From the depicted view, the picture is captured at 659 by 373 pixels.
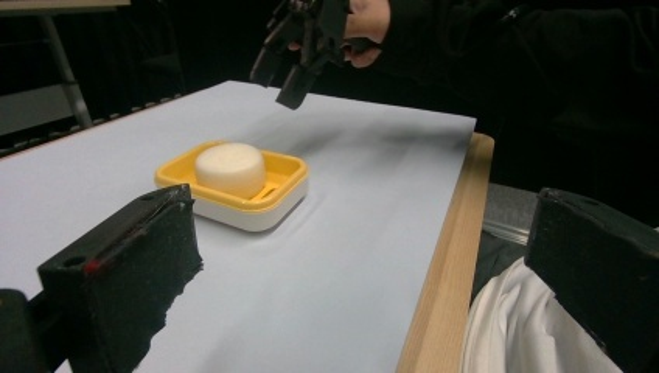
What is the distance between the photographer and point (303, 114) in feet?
1.85

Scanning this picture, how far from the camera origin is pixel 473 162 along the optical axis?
452 millimetres

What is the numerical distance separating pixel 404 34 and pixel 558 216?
0.34 metres

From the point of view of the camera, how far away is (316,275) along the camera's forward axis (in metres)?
0.26

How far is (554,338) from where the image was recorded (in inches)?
9.00

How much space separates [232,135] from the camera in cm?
48.4

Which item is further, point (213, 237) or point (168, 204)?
point (213, 237)

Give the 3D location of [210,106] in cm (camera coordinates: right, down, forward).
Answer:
(-21.0, -14.2, 59.4)

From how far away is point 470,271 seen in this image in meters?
0.29

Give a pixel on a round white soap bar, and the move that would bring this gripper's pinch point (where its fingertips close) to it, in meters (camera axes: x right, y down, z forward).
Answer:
(229, 168), offset (-0.099, -0.024, 0.187)

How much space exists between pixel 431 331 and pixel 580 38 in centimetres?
31.2

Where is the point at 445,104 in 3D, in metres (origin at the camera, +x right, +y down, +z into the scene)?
(0.233, -0.166, 0.681)

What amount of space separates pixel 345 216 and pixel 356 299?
0.319 feet

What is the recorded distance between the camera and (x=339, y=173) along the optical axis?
0.39m

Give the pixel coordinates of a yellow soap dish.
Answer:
(285, 171)

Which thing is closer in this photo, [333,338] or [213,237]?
[333,338]

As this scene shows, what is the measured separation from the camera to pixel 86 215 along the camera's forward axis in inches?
12.47

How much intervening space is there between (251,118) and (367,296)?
387 millimetres

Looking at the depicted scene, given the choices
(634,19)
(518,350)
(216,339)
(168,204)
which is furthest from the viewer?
(634,19)
